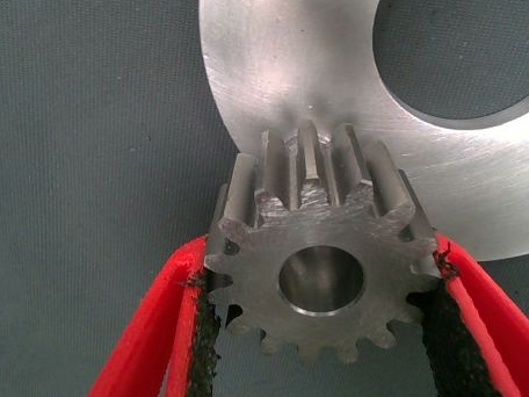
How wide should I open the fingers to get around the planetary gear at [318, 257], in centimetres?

~3.9 centimetres

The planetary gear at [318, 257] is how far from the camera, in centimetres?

~8.5 centimetres

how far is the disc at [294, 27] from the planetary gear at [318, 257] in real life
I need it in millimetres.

~54 millimetres

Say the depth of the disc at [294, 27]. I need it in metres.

~0.108 metres

